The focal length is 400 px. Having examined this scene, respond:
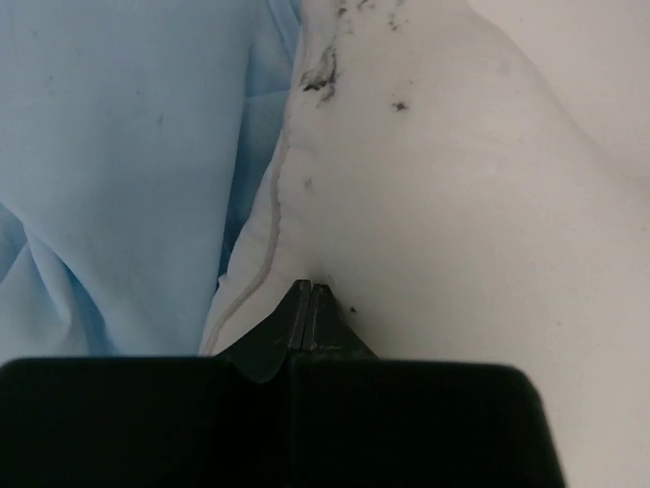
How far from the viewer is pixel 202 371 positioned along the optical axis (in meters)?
0.035

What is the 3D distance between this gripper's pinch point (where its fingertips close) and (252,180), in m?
0.067

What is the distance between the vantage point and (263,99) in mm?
186

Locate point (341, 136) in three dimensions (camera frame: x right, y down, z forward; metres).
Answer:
(0.007, -0.045, 0.162)

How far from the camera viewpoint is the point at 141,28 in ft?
0.540

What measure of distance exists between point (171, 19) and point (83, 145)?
0.212 feet

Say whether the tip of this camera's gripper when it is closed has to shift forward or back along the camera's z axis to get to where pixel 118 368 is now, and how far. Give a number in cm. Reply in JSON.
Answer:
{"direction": "back", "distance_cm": 11.6}

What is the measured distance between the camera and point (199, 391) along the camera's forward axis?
0.034 m

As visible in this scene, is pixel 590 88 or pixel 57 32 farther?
pixel 590 88

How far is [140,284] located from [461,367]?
158mm

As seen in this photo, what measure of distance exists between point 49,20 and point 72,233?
85mm

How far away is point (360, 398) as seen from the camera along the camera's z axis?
0.032 m

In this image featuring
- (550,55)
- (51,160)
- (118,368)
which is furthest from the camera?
(550,55)

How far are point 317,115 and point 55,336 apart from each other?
0.461 ft

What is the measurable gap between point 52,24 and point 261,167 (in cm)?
9.8

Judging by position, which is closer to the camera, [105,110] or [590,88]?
[105,110]

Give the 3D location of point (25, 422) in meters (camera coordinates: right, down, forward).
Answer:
(-0.023, 0.014, 0.031)

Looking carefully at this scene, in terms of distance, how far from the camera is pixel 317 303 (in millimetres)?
119

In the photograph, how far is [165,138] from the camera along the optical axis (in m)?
0.168

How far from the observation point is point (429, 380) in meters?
0.033

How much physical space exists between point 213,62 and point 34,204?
0.093m

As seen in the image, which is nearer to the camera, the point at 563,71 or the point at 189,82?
the point at 189,82

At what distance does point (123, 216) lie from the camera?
0.162 m

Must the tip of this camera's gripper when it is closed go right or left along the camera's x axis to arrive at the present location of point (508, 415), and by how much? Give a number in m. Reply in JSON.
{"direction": "right", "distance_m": 0.020}

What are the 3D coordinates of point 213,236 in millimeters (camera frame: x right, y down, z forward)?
(-48, -5, 172)

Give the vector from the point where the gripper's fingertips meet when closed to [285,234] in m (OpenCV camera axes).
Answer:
(-0.009, -0.022, 0.007)

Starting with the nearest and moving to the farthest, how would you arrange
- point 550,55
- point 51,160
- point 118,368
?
point 118,368 < point 51,160 < point 550,55
